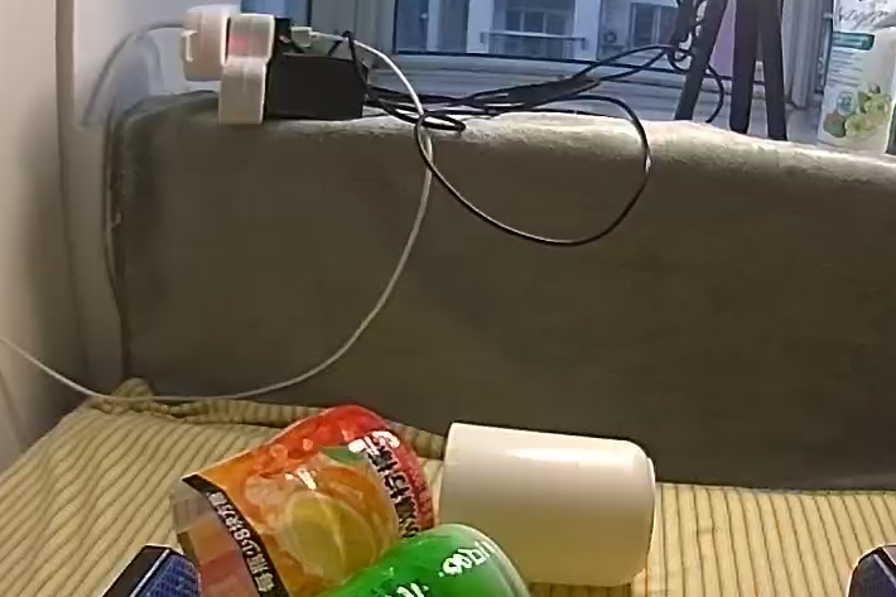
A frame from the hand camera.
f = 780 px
(1) If the image centre were the origin and the x-axis pointed right, would the orange-and-red fruit cup located at (307,504)'s x value be positive or negative?
Solution: Negative
(2) Which way, rightward or leftward in the camera's view, must the cream plastic cup located at (547,504) be slid to knock into the orange-and-red fruit cup located at (307,504)?
Solution: Leftward
